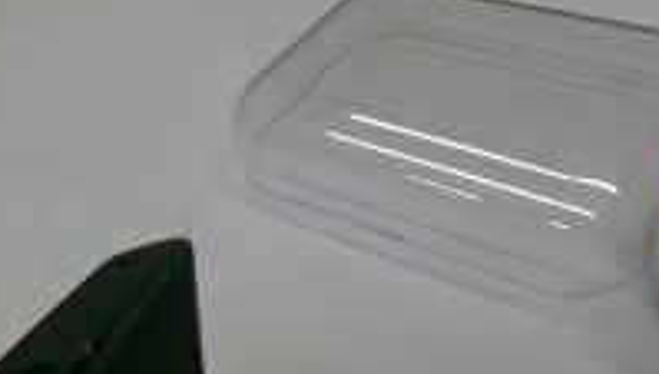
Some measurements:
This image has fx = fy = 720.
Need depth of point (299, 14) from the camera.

Close to 30.3 centimetres.

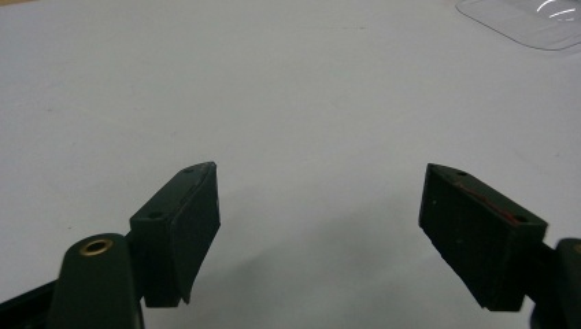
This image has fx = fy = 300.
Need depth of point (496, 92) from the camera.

Close to 18.5 centimetres.

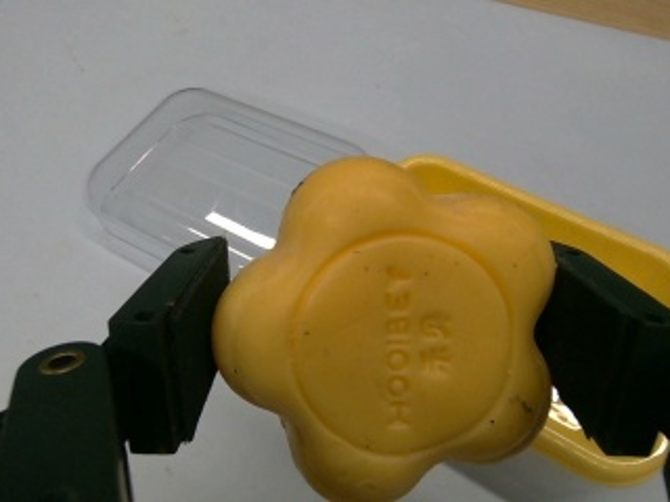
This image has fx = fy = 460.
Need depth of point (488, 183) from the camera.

Close to 19.2 centimetres.

